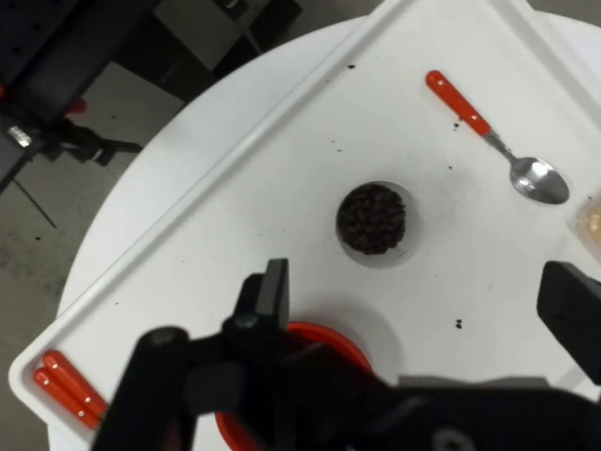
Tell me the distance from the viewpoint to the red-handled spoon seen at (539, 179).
47.1 centimeters
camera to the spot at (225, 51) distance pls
125.8 centimeters
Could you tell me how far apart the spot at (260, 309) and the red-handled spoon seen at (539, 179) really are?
44.2 centimeters
